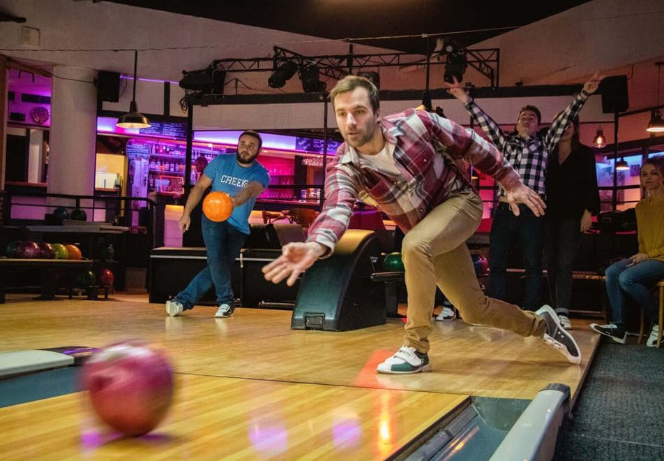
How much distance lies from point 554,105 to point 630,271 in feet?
24.1

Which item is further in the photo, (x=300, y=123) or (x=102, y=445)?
(x=300, y=123)

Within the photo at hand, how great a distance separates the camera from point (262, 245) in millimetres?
6781

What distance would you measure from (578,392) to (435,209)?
2.85ft

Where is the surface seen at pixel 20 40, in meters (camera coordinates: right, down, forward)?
(-5.20, -3.17, 11.38)

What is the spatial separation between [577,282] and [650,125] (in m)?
6.05

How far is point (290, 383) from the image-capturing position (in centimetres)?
238

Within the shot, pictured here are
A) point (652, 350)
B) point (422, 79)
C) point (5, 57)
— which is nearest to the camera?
point (652, 350)

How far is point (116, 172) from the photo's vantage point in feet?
47.6

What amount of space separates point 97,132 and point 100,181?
3.60ft

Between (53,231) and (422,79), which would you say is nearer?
(53,231)

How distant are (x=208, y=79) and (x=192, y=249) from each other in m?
6.35

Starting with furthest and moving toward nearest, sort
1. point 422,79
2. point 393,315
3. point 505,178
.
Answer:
point 422,79, point 393,315, point 505,178

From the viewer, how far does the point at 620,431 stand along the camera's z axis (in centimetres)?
207

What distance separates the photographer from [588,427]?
7.10 ft

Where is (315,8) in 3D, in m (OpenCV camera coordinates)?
(-0.29, -3.86, 11.89)

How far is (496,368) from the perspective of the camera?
2.92m

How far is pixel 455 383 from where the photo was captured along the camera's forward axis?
249cm

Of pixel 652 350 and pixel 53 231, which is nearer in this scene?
pixel 652 350

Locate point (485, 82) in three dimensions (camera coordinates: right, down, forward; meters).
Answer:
(3.04, -2.93, 13.55)

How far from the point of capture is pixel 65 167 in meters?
12.0

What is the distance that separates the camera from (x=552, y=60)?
11633 millimetres

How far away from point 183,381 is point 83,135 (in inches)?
430
